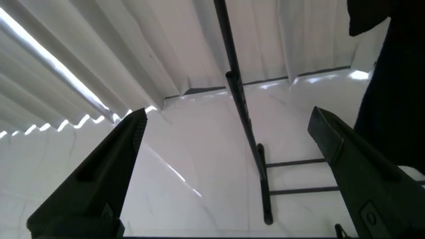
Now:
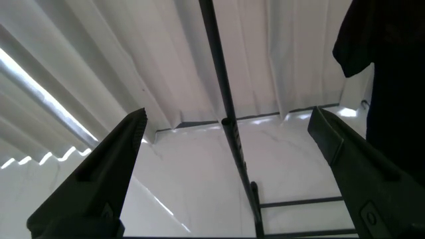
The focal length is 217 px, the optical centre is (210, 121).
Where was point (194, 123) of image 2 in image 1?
[201, 89]
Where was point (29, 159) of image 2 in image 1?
[48, 125]
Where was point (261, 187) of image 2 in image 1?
[267, 149]
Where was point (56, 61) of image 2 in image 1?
[63, 27]
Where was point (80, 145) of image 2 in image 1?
[94, 112]
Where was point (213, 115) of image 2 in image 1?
[220, 81]
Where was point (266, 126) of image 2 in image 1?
[274, 90]
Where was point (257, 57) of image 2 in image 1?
[265, 17]
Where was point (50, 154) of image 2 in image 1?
[66, 121]
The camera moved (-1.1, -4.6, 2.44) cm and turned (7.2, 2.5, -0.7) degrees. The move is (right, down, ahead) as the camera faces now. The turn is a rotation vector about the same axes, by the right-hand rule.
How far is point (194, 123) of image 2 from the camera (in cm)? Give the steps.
Match in image 1: (201, 89)
Lens distortion: small
With the camera's turn undone = (201, 89) rotated by (-7.2, -2.5, 0.7) degrees = (192, 116)
Disparity in y = 116 - 123 = -7 px, too small to triangulate
Depth ≈ 152.8 cm
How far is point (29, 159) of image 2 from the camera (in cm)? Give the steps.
Match in image 1: (48, 125)
Lens distortion: small
With the camera's turn undone = (48, 125) rotated by (-7.2, -2.5, 0.7) degrees = (31, 151)
Disparity in y = 151 - 159 = -8 px, too small to triangulate
Depth ≈ 166.8 cm
